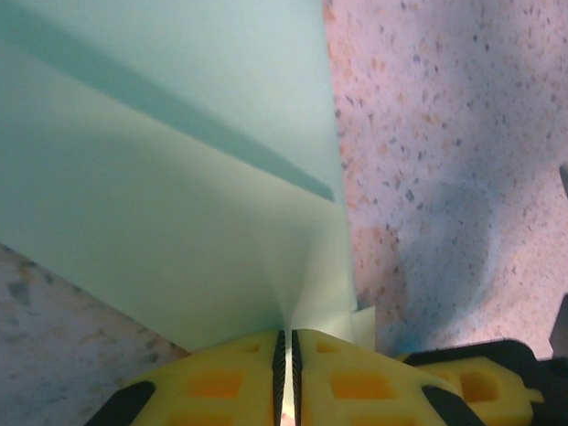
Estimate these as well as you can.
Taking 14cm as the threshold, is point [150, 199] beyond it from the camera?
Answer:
no
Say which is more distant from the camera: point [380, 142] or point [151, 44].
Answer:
point [380, 142]
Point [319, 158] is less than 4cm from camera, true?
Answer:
no
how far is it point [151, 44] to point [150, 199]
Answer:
2.6cm
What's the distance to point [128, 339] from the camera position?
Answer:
7.0cm
